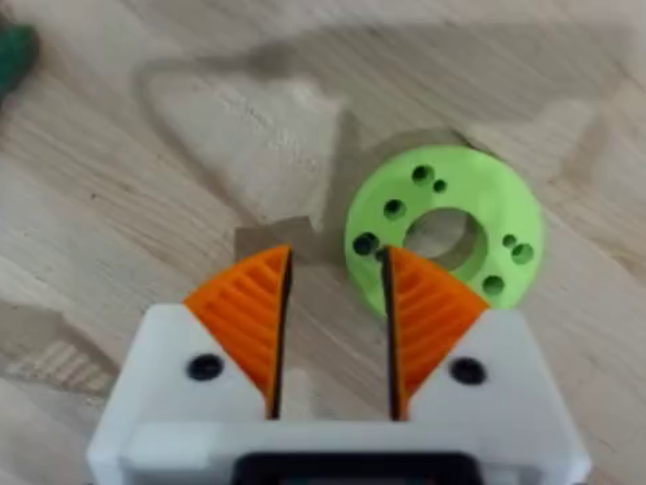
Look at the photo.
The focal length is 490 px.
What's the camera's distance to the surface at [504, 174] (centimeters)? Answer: 20.9
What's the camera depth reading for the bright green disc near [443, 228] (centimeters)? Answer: 23.5
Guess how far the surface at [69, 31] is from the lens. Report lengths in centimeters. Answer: 21.7
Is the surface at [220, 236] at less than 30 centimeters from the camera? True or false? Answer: True.
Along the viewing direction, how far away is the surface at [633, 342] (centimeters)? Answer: 25.2
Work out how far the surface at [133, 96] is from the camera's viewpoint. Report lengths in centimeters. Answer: 22.3
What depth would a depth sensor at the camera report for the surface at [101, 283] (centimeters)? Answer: 25.0
